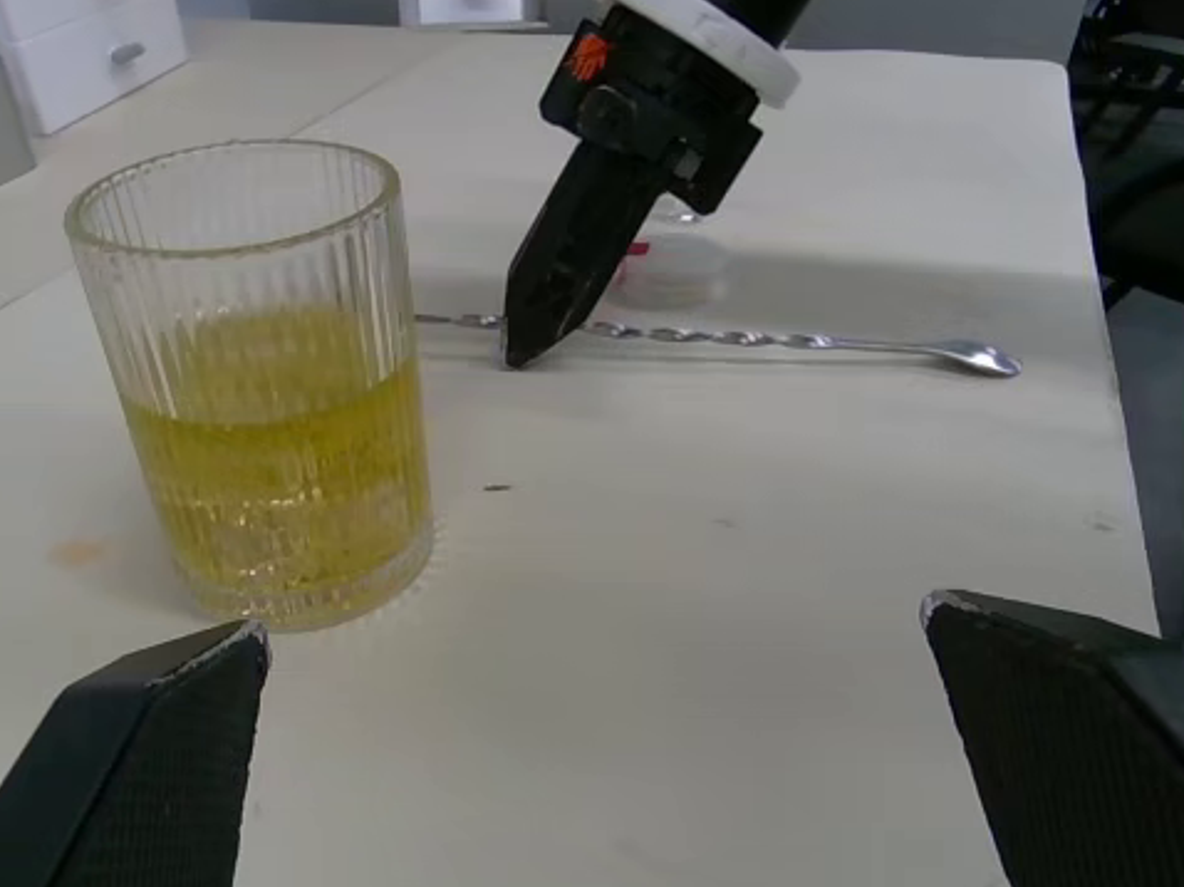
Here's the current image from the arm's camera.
Query: How far does the liquid seen at column 291, row 481 lie from the point of view of this shot? A rough figure will do.
Result: 21 centimeters.
Query: Give me the width of the liquid seen at column 291, row 481, please. A rough figure will do.
Result: 6 centimeters.
